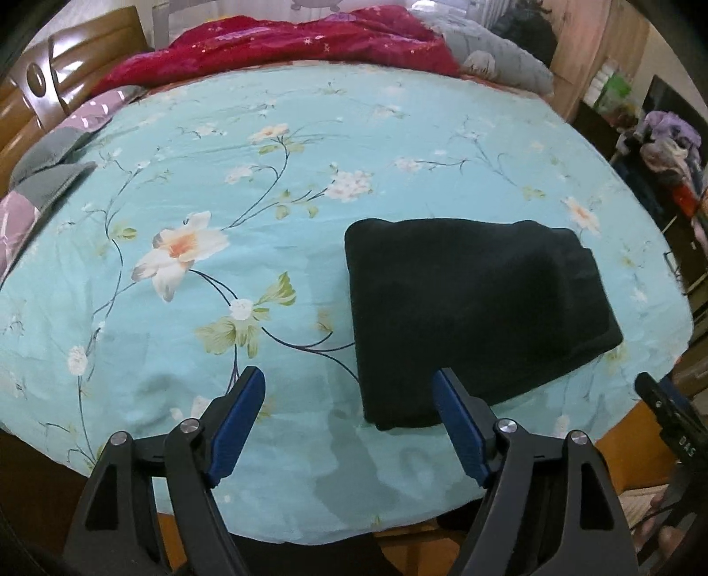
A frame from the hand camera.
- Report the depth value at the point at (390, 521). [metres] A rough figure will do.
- 0.14 metres
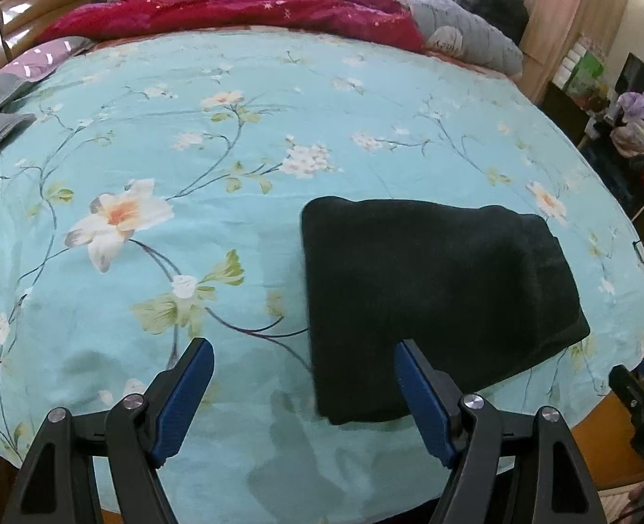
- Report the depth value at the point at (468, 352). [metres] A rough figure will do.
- 0.16 metres
